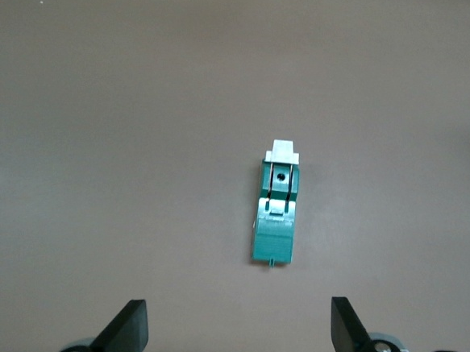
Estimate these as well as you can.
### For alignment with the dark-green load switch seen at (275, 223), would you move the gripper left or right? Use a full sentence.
To reach the dark-green load switch seen at (275, 223), the hand has to go right.

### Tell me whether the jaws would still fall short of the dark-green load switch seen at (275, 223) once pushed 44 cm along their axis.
no

